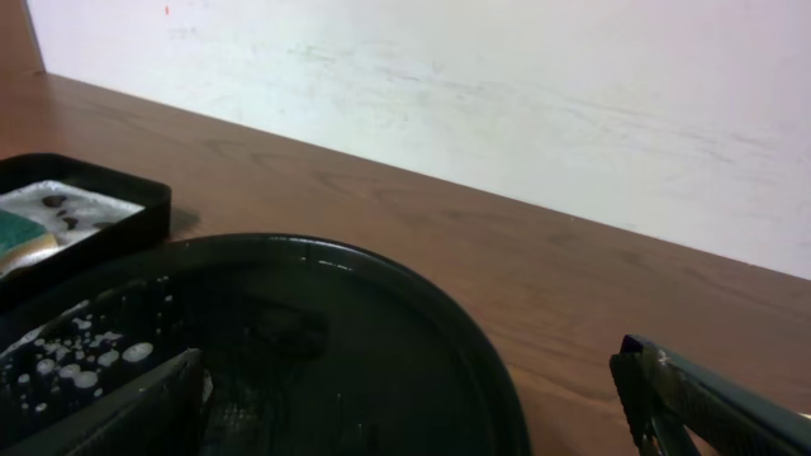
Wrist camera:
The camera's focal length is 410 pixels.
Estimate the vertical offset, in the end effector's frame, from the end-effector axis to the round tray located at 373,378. Move 14.8cm down.
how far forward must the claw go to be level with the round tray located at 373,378 14.9cm.
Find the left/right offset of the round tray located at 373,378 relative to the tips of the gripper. 2.1cm left or so.
